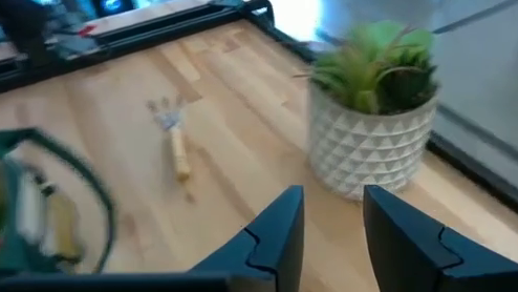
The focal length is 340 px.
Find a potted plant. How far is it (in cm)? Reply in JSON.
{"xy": [373, 84], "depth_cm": 29.1}
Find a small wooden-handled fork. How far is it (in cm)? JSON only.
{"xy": [166, 113], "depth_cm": 49.1}
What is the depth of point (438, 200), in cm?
38.5
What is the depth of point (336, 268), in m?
0.329
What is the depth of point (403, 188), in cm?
38.9
